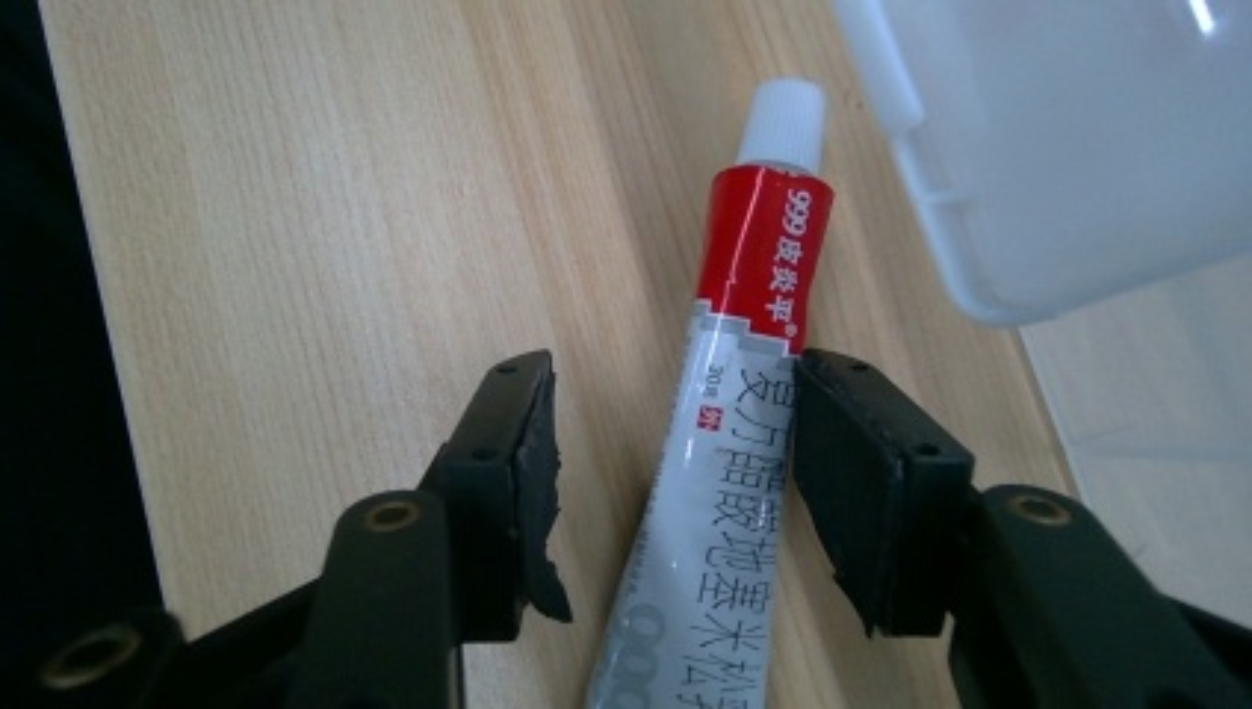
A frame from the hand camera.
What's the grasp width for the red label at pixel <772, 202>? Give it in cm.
1.8 centimetres
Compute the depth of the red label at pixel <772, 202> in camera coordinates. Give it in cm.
I'd estimate 10.4 centimetres.
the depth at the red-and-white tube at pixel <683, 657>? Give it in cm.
Looks like 10.2 centimetres.
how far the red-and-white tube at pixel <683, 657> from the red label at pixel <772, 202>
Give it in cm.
Best guess: 7.4 centimetres.
